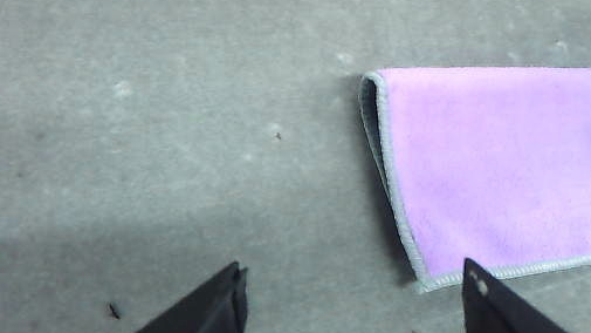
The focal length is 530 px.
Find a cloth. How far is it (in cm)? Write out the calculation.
Pixel: (515, 169)
Edge pixels: (520, 68), (551, 268)
Apparent size = sqrt((551 - 520)**2 + (268 - 68)**2) = 202 px
True size ~ 12.5 cm
Distance = focal length * true size / apparent size = 530 * 12.5 / 202 = 32.8 cm
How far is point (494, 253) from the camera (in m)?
0.29
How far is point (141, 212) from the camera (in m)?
0.25
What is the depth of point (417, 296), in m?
0.28
